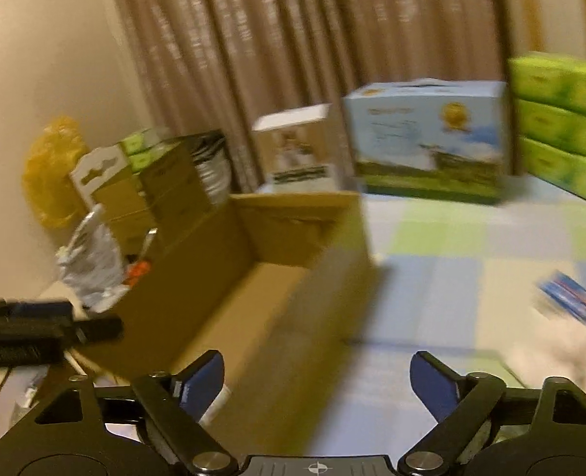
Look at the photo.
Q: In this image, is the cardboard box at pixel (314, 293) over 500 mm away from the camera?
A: no
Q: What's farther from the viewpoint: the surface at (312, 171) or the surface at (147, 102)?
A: the surface at (147, 102)
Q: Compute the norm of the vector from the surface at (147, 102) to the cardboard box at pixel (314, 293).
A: around 1925 mm
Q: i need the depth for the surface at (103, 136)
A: around 1761 mm
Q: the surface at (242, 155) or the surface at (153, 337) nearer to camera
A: the surface at (153, 337)
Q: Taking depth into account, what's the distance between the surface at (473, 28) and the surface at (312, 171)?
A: around 1073 mm
